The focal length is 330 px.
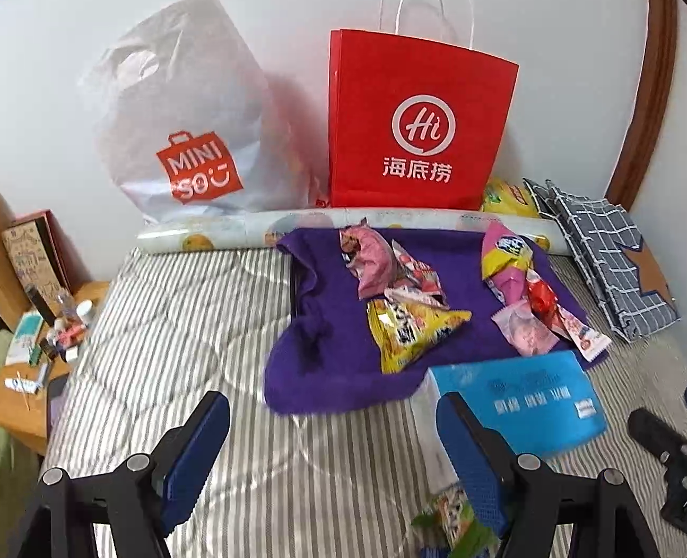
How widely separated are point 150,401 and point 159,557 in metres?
0.252

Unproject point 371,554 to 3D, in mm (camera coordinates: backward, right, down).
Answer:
(-163, 21, 186)

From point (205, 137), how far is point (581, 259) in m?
0.549

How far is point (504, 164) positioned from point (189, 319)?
58.9cm

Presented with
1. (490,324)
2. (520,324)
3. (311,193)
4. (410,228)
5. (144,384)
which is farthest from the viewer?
(311,193)

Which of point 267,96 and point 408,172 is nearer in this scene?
point 267,96

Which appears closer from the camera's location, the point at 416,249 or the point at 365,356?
the point at 365,356

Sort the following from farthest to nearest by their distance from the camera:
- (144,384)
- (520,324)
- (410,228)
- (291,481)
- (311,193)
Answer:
(311,193) → (410,228) → (520,324) → (144,384) → (291,481)

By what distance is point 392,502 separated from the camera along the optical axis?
19.6 cm

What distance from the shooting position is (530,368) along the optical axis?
0.224 metres

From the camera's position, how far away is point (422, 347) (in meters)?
0.268

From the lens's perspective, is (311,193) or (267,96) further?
(311,193)

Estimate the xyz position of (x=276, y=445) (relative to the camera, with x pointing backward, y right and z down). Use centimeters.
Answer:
(-22.6, -5.2, 12.9)

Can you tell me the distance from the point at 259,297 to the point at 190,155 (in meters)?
0.190

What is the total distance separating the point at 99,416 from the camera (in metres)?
0.217

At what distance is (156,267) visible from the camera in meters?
0.373

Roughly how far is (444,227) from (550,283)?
160 mm

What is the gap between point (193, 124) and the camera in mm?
303

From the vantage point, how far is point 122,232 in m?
0.539

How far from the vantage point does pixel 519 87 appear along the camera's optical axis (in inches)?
17.50

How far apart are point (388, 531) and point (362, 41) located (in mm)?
465

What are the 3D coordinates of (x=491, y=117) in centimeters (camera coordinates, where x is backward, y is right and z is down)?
(-36.2, 19.5, -21.8)

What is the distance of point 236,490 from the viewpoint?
0.635 ft
